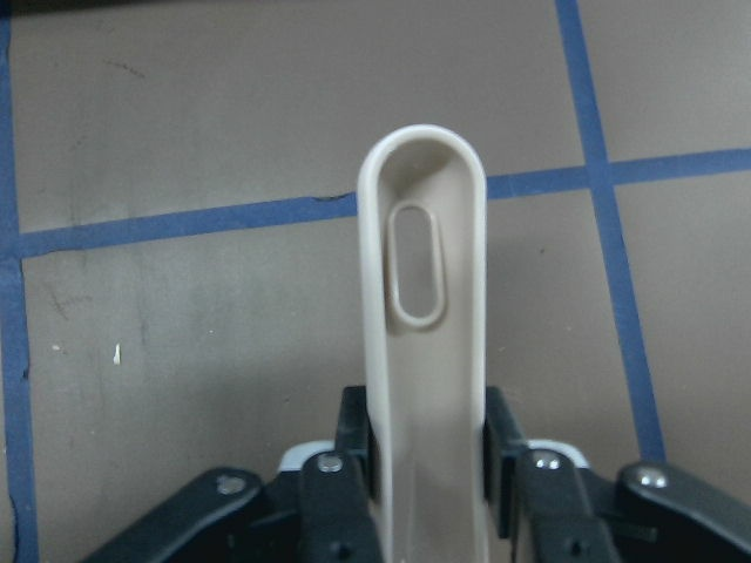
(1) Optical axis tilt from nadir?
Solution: Roughly 8 degrees
